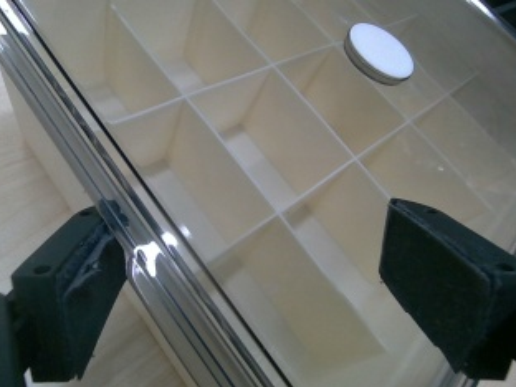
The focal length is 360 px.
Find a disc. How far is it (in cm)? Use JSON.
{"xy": [377, 52], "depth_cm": 16.4}
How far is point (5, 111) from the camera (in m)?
0.178
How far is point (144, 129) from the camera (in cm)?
15.3
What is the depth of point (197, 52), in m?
0.214
